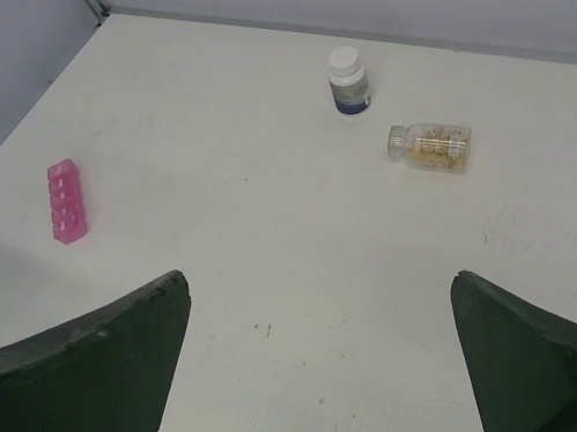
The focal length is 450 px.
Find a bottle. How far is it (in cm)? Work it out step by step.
Location: (428, 146)
Endpoints: (389, 142), (467, 149)
Span in pixels = √((467 − 389)² + (149 − 142)²) = 78 px
True span ≈ 9.3 cm
Depth = focal length × true span ÷ span in pixels = 450 × 9.3 ÷ 78 = 53.7 cm
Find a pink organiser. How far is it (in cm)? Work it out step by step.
Location: (65, 187)
Endpoints: (50, 204), (82, 198)
Span in pixels = √((82 − 50)² + (204 − 198)²) = 33 px
True span ≈ 4.4 cm
Depth = focal length × true span ÷ span in pixels = 450 × 4.4 ÷ 33 = 60.0 cm
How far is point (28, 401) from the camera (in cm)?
6.8
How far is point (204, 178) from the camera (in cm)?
63.7
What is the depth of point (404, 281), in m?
0.503
